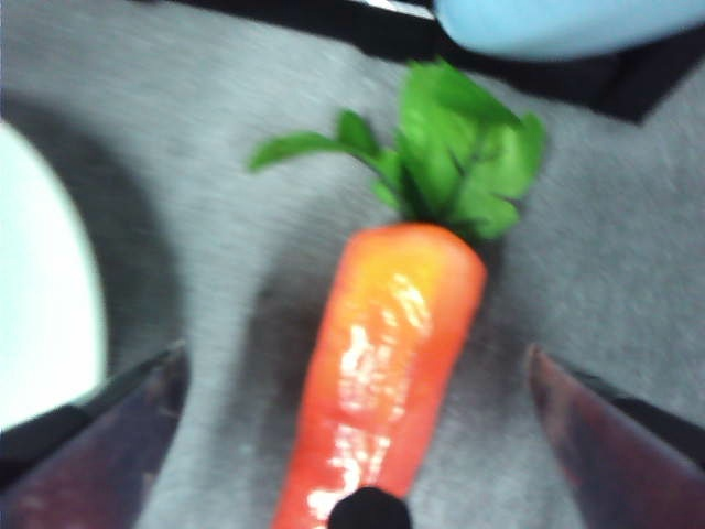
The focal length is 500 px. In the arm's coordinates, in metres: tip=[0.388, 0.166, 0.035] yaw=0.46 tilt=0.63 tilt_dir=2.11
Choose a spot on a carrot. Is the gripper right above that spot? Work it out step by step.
Carrot: pixel (384, 353)
Spot straight below the gripper: (360, 358)
Gap right in the image ~ 0.006 m
Gap up in the image ~ 0.000 m
Image right, in the arm's axes = (cos(yaw), sin(yaw)) = (cos(0.46), sin(0.46)) = (0.896, 0.444)
Image up, in the arm's axes = (-sin(yaw), cos(yaw)) = (-0.444, 0.896)
Move = gap right * image right + gap up * image up = 0.006 * (0.896, 0.444) + 0.000 * (-0.444, 0.896) = (0.005, 0.003) m
Goal = tip + move = (0.388, 0.166) + (0.005, 0.003) = (0.393, 0.169) m
Length of the move = sqrt(0.005**2 + 0.003**2) = 0.006 m
Lined up (within 0.02 m)? 0.006 < 0.02, so yes
